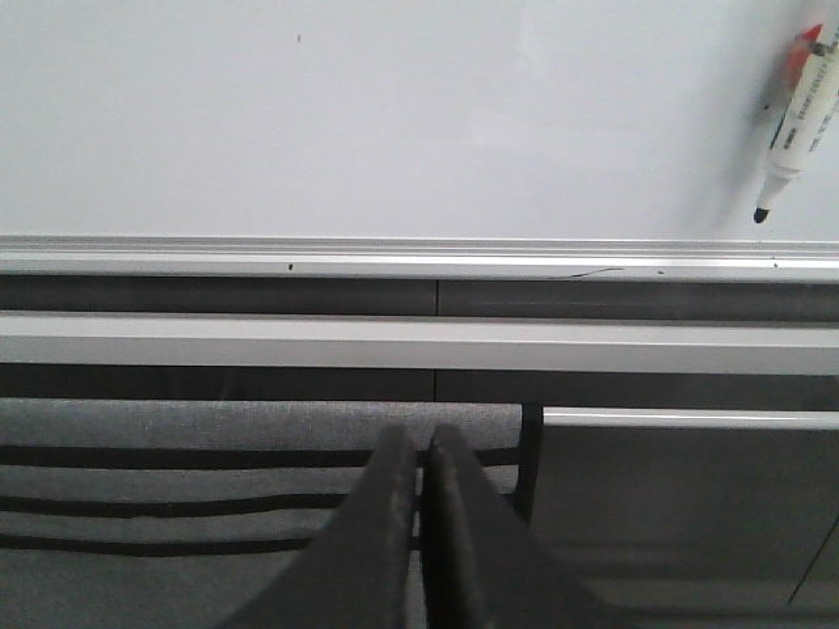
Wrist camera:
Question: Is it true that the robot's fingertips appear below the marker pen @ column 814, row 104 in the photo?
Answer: yes

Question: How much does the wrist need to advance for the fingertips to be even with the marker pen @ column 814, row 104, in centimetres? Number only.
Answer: 13.8

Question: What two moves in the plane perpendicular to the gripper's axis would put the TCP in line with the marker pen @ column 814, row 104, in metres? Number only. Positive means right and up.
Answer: (0.141, 0.052)

